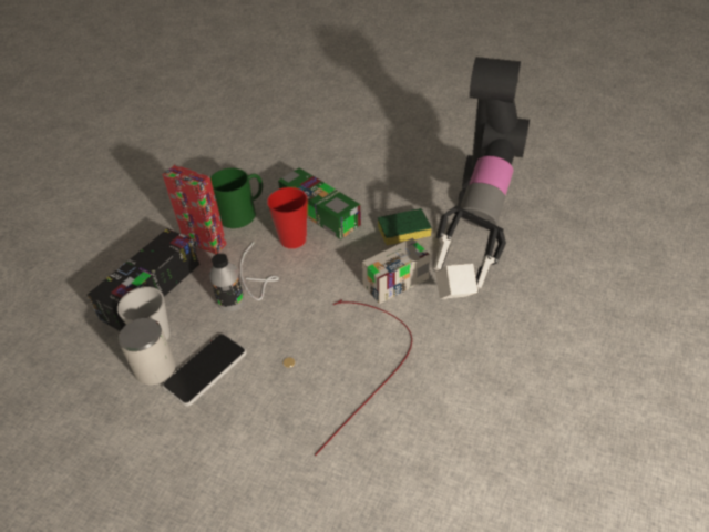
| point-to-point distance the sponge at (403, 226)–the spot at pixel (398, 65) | 0.78 m |
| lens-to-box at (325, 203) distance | 1.37 m |
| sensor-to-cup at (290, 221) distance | 1.30 m |
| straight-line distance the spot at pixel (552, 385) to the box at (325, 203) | 0.61 m |
